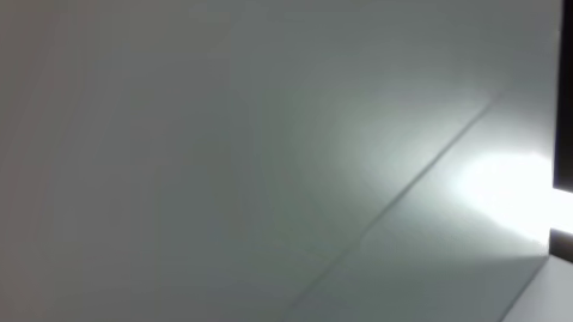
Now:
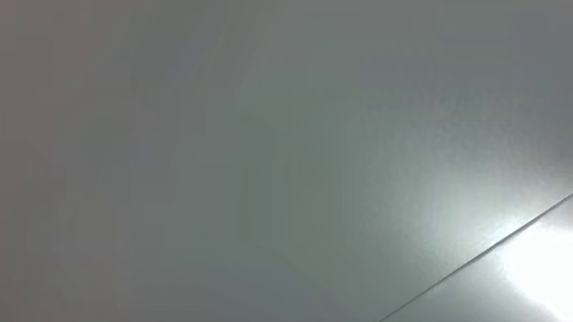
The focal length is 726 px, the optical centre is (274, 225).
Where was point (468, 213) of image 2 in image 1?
[380, 156]
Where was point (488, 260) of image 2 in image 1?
[411, 197]
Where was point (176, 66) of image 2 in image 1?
[40, 78]
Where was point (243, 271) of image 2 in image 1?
[166, 262]
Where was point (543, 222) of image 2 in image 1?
[456, 149]
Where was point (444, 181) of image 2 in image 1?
[348, 131]
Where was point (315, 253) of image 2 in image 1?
[235, 228]
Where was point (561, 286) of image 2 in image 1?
[490, 205]
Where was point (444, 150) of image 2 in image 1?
[340, 101]
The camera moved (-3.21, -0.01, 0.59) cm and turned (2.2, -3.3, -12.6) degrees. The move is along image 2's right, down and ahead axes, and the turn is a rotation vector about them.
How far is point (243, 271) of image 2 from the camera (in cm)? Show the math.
Match in image 1: (166, 262)
Lens distortion: small
With the camera's turn undone = (166, 262) rotated by (-2.2, 3.3, 12.6) degrees = (199, 270)
Disparity in x = 199 − 243 = -44 px
Pixels from centre = 199 − 274 = -75 px
Depth = (focal length × move right − pixels from centre × move ahead) ÷ disparity = (726 × (-3.21) − (-75) × 0.59) ÷ (-44) = (-2330.46 − (-44.25)) ÷ (-44) = -2286.21 ÷ (-44) = 52.0 cm
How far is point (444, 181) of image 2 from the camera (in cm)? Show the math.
Match in image 1: (348, 131)
Lens distortion: small
With the camera's turn undone = (348, 131) rotated by (-2.2, 3.3, 12.6) degrees = (406, 181)
Disparity in x = 406 − 444 = -38 px
Pixels from centre = 406 − 274 = 132 px
Depth = (focal length × move right − pixels from centre × move ahead) ÷ disparity = (726 × (-3.21) − 132 × 0.59) ÷ (-38) = (-2330.46 − 77.88) ÷ (-38) = -2408.34 ÷ (-38) = 63.4 cm
